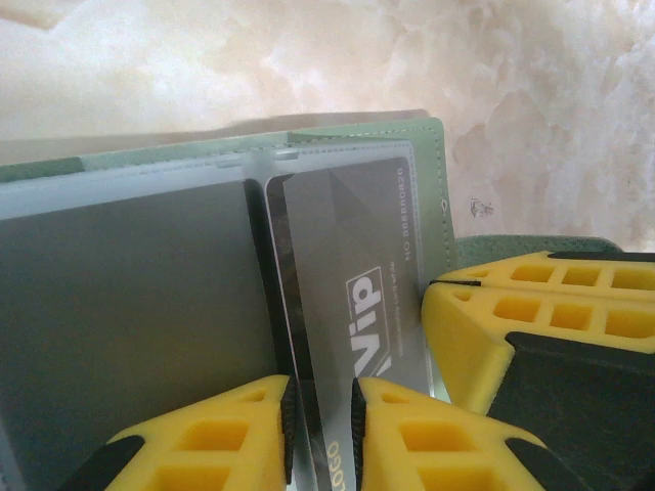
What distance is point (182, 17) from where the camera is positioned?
8.5 centimetres

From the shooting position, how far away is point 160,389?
0.078 m

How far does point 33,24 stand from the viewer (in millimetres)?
71

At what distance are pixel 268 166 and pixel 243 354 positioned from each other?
42 mm

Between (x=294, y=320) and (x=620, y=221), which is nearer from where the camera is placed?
(x=294, y=320)

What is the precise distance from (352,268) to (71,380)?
6.5 cm

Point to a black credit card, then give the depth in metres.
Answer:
(358,256), 0.105 metres

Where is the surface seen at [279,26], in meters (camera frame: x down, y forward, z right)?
(-0.055, 0.098, -0.010)

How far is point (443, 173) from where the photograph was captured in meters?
0.133

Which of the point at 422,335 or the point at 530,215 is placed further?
the point at 530,215

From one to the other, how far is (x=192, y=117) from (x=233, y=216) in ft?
0.079

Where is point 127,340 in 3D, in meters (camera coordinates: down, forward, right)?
(0.017, 0.073, -0.035)

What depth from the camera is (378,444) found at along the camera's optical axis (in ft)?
0.211

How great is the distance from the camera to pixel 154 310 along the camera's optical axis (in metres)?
0.076

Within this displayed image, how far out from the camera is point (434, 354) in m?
0.121

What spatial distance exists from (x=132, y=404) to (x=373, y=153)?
0.263 ft

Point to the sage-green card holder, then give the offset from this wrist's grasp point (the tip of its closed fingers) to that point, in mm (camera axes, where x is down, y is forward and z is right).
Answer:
(435,184), offset (-55, 37, 36)

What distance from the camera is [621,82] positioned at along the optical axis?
0.220m

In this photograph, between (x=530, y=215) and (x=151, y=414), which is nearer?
(x=151, y=414)
